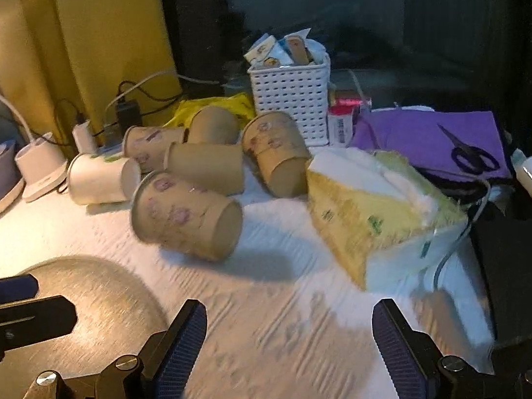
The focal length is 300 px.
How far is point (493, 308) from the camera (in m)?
0.176
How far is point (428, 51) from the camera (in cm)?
59.9
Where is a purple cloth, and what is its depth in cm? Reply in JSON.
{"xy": [410, 132], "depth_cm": 34.6}
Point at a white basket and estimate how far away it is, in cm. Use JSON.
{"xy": [297, 90], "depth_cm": 36.3}
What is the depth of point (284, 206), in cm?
31.4
